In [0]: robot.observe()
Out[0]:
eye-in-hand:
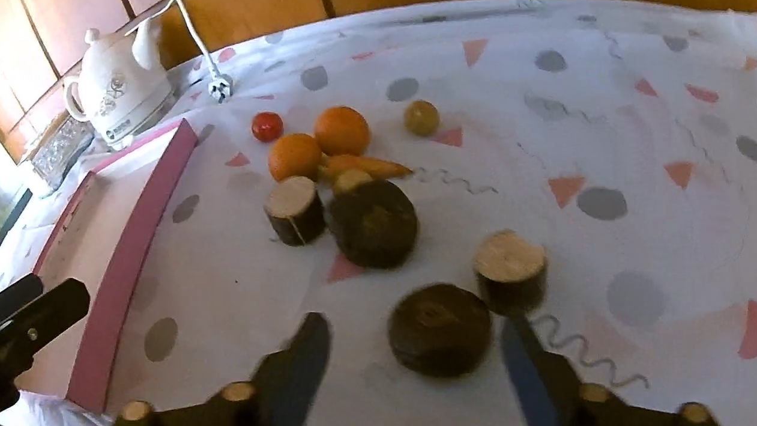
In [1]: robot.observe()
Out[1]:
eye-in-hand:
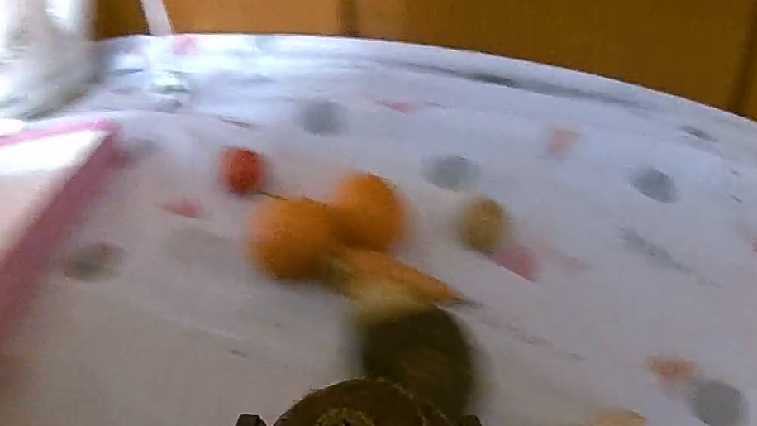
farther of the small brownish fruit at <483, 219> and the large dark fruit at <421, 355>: small brownish fruit
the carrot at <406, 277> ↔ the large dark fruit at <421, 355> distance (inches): 2.3
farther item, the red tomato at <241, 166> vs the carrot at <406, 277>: red tomato
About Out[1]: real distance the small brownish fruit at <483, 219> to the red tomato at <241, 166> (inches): 5.4
